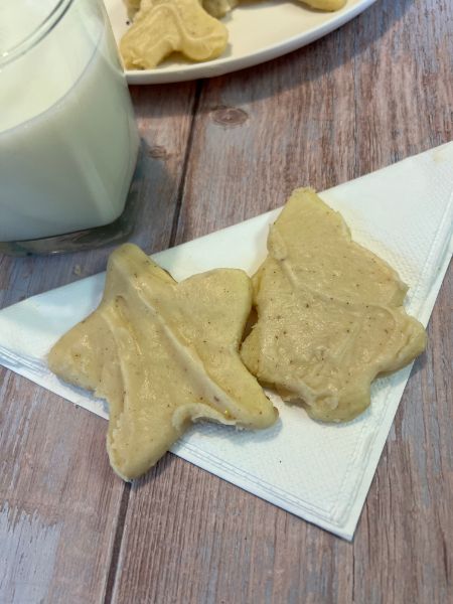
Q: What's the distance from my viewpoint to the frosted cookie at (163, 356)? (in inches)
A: 12.3 inches
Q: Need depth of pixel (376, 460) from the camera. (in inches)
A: 11.9 inches
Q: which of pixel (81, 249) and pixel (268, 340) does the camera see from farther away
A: pixel (81, 249)
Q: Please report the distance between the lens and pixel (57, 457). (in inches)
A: 12.9 inches
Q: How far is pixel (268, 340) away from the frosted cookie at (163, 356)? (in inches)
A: 1.4 inches
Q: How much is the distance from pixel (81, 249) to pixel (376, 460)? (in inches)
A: 6.0 inches
